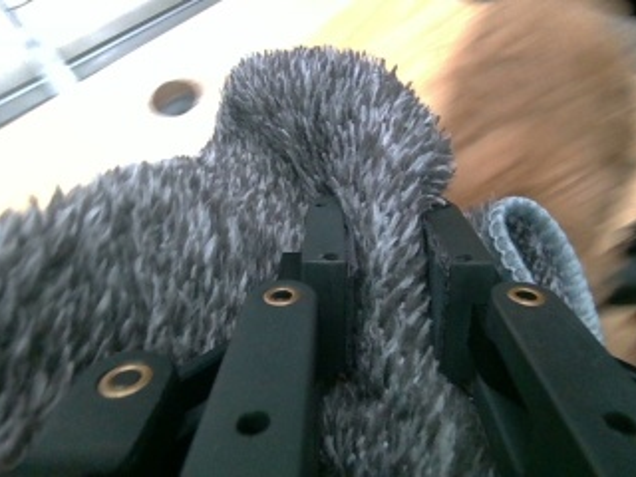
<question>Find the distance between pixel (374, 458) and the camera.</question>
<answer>~3.1 in.</answer>
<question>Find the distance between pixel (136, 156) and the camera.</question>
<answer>~13.0 in.</answer>
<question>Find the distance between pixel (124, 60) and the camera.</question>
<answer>~15.7 in.</answer>
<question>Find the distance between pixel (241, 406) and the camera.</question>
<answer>~2.1 in.</answer>
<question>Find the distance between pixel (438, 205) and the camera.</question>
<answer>~4.1 in.</answer>
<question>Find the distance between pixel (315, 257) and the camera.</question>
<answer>~3.3 in.</answer>
